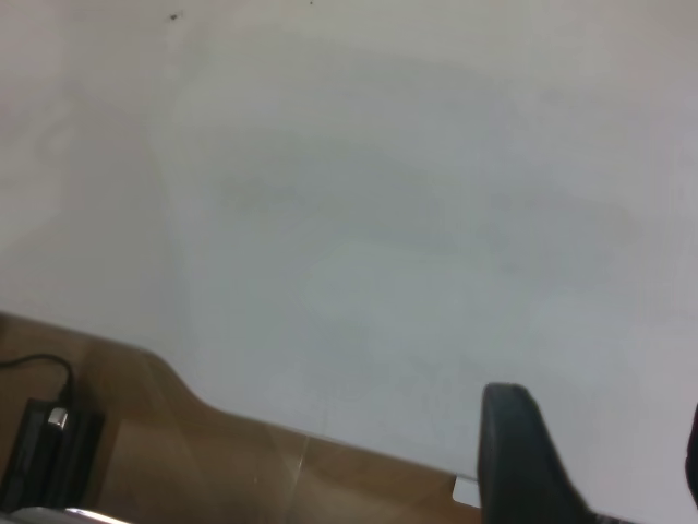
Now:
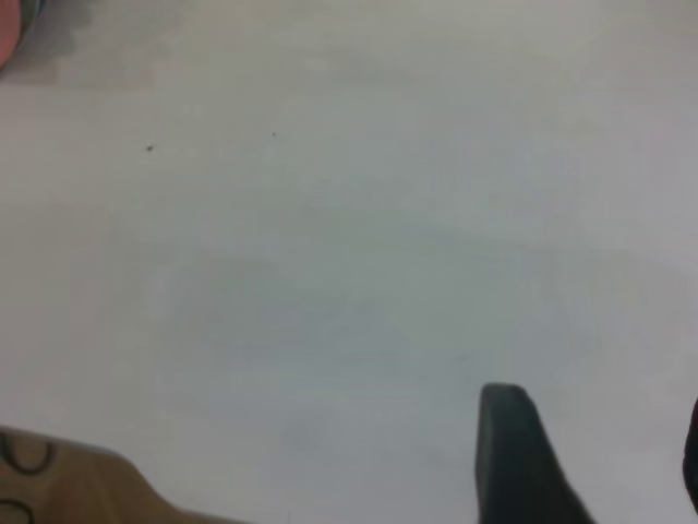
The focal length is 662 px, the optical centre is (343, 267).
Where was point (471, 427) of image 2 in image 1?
[514, 342]
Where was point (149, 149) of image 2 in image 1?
[173, 17]
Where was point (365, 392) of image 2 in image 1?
[404, 301]
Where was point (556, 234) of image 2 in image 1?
[624, 131]
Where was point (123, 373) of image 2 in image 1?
[153, 272]
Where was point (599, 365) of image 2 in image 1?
[657, 281]
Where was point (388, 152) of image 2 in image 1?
[440, 28]
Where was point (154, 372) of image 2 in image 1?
[184, 272]
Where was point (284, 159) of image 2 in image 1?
[321, 35]
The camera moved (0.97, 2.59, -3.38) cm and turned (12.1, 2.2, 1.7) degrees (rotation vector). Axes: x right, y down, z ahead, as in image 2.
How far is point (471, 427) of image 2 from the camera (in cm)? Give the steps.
Match in image 1: (514, 342)
Lens distortion: small
With the camera's turn undone = (514, 342) rotated by (-12.1, -2.2, -1.7) degrees = (499, 483)
Parallax in y = 483 - 427 = 56 px
Pixels from centre = 483 - 267 = 216 px
Depth = (focal length * move down - pixels from centre * move ahead) / parallax = (662 * 2.59 - 216 * (-3.38)) / 56 = (1714.58 - (-730.08)) / 56 = 2444.66 / 56 = 43.7 cm
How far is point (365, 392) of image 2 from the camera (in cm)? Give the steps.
Match in image 1: (404, 301)
Lens distortion: small
With the camera's turn undone = (404, 301) rotated by (-12.1, -2.2, -1.7) degrees = (383, 443)
Parallax in y = 443 - 392 = 51 px
Pixels from centre = 443 - 267 = 176 px
Depth = (focal length * move down - pixels from centre * move ahead) / parallax = (662 * 2.59 - 176 * (-3.38)) / 51 = (1714.58 - (-594.88)) / 51 = 2309.46 / 51 = 45.3 cm
